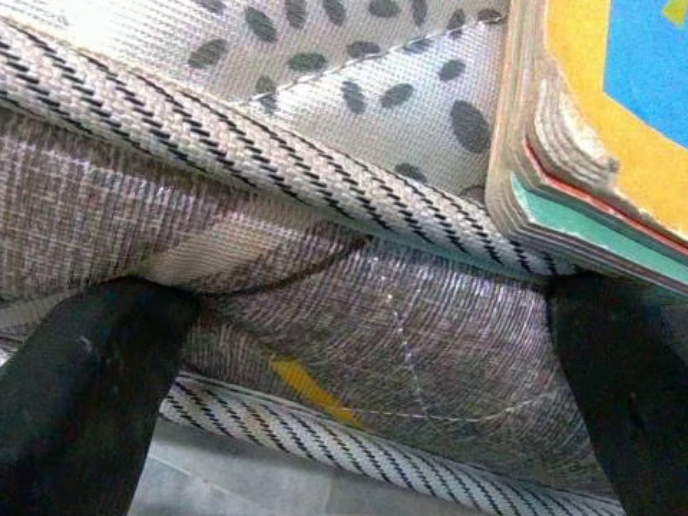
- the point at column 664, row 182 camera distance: 8.6 centimeters
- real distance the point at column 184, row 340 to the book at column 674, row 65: 9.4 centimeters
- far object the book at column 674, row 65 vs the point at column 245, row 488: the point at column 245, row 488
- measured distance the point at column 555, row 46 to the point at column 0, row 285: 8.7 centimeters
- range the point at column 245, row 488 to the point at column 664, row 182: 49.6 centimeters
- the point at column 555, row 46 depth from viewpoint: 8.4 centimeters
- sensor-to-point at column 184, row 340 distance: 9.2 centimeters
